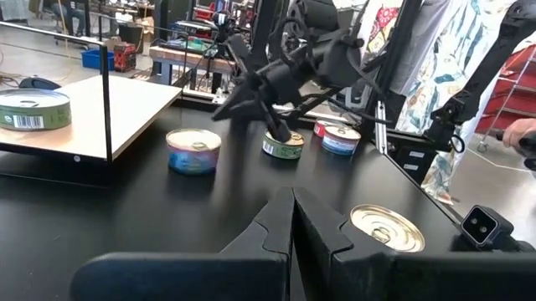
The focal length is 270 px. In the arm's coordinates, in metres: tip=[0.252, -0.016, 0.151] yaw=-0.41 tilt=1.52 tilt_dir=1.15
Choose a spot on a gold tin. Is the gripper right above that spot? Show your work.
Gold tin: pixel (385, 227)
Spot straight below the gripper: below the image
Offset right in the image ~ 0.149 m
Offset up in the image ~ 0.162 m
Image right, in the arm's axes = (cos(yaw), sin(yaw)) = (cos(-0.41), sin(-0.41)) = (0.917, -0.399)
Image up, in the arm's axes = (-sin(yaw), cos(yaw)) = (0.399, 0.917)
Move = offset right * image right + offset up * image up = 0.149 * (0.917, -0.399) + 0.162 * (0.399, 0.917) = (0.201, 0.089) m
Goal = tip + move = (0.252, -0.016) + (0.201, 0.089) = (0.453, 0.073) m
Length of the move = sqrt(0.201**2 + 0.089**2) = 0.220 m
Lined up (within 0.02 m)? 0.220 >= 0.02, so no
